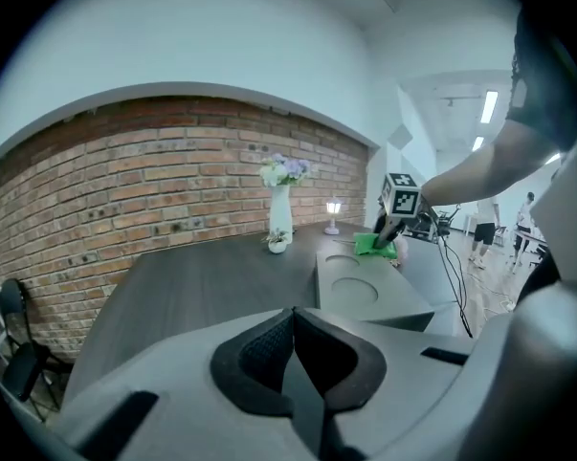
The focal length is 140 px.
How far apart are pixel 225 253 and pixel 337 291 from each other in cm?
41.4

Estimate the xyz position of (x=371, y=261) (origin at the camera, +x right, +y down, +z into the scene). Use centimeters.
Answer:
(20.2, 7.4, 31.8)

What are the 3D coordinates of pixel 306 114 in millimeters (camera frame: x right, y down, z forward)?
(102, -656, 694)

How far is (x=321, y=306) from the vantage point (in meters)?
0.19

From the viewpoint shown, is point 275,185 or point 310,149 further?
point 310,149

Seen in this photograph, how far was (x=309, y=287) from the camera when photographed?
311 mm

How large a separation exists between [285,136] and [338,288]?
81.8 centimetres

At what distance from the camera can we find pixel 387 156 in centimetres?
107.0

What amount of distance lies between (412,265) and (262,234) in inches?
25.06

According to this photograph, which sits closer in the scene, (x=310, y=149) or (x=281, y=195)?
(x=281, y=195)

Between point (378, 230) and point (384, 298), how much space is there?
23.3 cm

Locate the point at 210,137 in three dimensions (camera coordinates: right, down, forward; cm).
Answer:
(-35.0, -42.3, 54.4)

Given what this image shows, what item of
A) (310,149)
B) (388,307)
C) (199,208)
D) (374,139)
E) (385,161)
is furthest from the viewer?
(385,161)

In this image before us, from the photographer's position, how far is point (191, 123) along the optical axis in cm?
48.4

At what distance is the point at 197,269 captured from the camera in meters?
0.38

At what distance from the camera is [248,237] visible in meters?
0.68

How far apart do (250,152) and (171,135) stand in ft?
1.20

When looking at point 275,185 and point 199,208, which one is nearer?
point 275,185

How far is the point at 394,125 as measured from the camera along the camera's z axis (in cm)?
92.7

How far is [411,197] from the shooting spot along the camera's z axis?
0.23 metres

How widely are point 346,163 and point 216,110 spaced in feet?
3.13

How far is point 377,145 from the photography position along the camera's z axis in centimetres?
107.1

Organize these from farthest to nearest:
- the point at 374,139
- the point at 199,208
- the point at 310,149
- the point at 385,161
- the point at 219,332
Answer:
the point at 385,161, the point at 374,139, the point at 310,149, the point at 199,208, the point at 219,332
